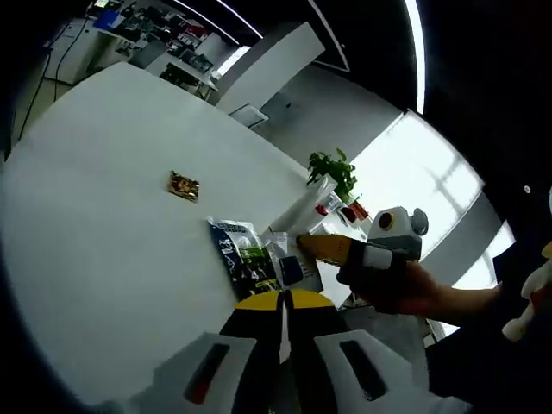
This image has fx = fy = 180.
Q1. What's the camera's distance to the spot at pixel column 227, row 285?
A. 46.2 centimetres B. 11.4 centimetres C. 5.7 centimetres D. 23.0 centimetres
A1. D

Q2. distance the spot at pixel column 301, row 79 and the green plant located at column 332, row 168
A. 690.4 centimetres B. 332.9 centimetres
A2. B

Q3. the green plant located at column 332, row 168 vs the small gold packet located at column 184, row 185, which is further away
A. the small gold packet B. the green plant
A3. B

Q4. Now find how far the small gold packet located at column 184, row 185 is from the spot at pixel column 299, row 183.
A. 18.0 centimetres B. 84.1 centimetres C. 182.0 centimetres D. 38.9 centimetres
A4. B

